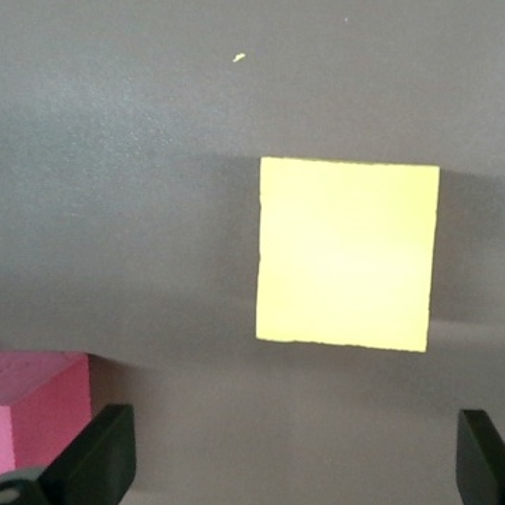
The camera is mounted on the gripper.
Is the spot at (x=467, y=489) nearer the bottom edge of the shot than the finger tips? yes
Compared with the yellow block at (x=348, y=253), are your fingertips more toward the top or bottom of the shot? bottom
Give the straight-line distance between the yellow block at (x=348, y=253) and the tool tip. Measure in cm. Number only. 6.1
